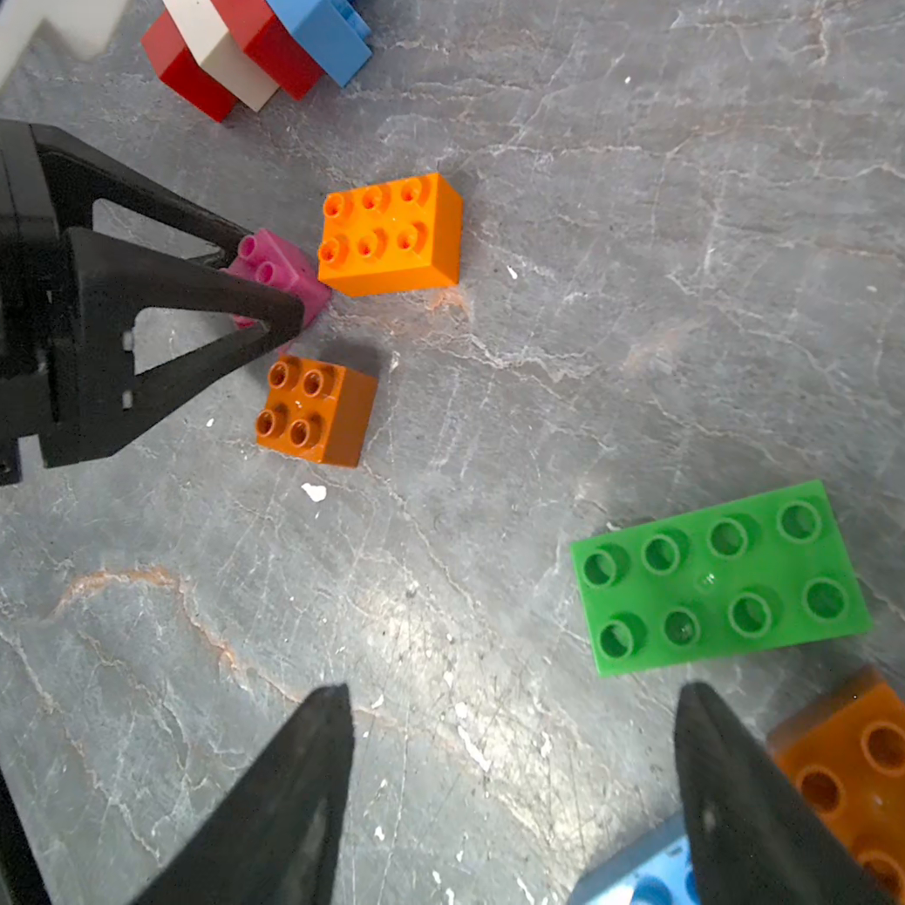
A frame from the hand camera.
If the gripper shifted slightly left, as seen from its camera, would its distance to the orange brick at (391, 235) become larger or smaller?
smaller
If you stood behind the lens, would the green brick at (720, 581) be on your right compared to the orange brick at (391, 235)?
yes
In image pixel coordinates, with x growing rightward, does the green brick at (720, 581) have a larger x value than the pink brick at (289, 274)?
yes
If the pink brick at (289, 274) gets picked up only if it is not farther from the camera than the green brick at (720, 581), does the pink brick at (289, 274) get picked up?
no
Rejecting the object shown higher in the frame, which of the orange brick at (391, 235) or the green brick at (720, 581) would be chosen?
the green brick
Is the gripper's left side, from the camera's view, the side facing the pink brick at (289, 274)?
yes
